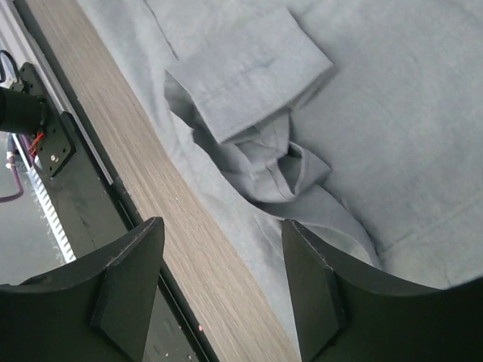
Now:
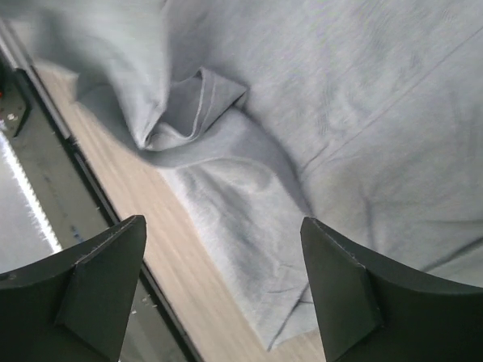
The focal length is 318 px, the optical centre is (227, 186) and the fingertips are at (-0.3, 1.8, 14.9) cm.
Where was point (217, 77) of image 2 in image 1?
[311, 153]
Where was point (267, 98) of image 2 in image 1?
[349, 180]
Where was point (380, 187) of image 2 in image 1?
[464, 272]
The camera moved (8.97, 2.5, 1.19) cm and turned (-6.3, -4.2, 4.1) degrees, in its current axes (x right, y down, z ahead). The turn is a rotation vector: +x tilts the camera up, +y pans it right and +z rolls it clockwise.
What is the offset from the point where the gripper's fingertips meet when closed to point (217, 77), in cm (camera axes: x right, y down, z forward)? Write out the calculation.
Match in image 1: (311, 153)
Lens distortion: small
Without the rotation = (311, 153) rotated by (6.3, 4.2, -4.1) degrees = (334, 109)
Parallax in x = 334 − 217 = 117 px
Pixels from centre = 334 − 227 = 107 px
Depth = (focal length × move right − pixels from centre × move ahead) / parallax = (318 × 8.97 − 107 × 1.19) / 117 = (2852.46 − 127.33) / 117 = 2725.13 / 117 = 23.3 cm
Right of the camera = (x − centre x) × depth / focal length = (217 − 227) × 23.3 / 318 = -0.7 cm
Down from the camera = (y − centre y) × depth / focal length = (77 − 186) × 23.3 / 318 = -8.0 cm
Offset = (right, down, depth) − fingertips = (-0.7, -8.0, 23.3) − (-0.3, 1.8, 14.9) = (-0.4, -9.8, 8.4) cm
Between the fingers? no
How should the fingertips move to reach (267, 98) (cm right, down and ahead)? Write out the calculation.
Match in image 1: (349, 180)
Lens distortion: small
Without the rotation = (349, 180) rotated by (6.3, 4.2, -4.1) degrees = (376, 134)
Parallax in x = 376 − 267 = 109 px
Pixels from centre = 376 − 227 = 149 px
Depth = (focal length × move right − pixels from centre × move ahead) / parallax = (318 × 8.97 − 149 × 1.19) / 109 = (2852.46 − 177.31) / 109 = 2675.15 / 109 = 24.5 cm
Right of the camera = (x − centre x) × depth / focal length = (267 − 227) × 24.5 / 318 = 3.1 cm
Down from the camera = (y − centre y) × depth / focal length = (98 − 186) × 24.5 / 318 = -6.8 cm
Offset = (right, down, depth) − fingertips = (3.1, -6.8, 24.5) − (-0.3, 1.8, 14.9) = (3.4, -8.6, 9.6) cm
Between the fingers? no
